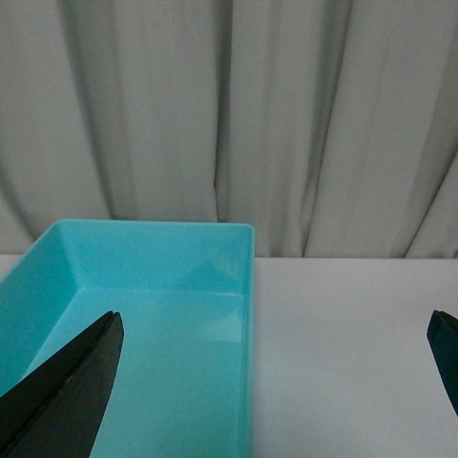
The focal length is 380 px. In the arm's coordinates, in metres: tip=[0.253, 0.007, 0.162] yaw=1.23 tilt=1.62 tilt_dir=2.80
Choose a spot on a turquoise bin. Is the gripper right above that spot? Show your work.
Turquoise bin: at (73, 286)
Spot straight below the gripper: below the image
Gap right in the image ~ -0.210 m
Gap up in the image ~ 0.319 m
Image right, in the arm's axes = (cos(yaw), sin(yaw)) = (cos(1.23), sin(1.23)) = (0.334, 0.942)
Image up, in the arm's axes = (-sin(yaw), cos(yaw)) = (-0.942, 0.334)
Move = gap right * image right + gap up * image up = -0.210 * (0.334, 0.942) + 0.319 * (-0.942, 0.334) = (-0.371, -0.091) m
New position = tip + move = (0.253, 0.007) + (-0.371, -0.091) = (-0.118, -0.084) m
Distance to move = sqrt((-0.371)**2 + (-0.091)**2) = 0.382 m
Lined up (within 0.02 m)? 0.382 >= 0.02, so no
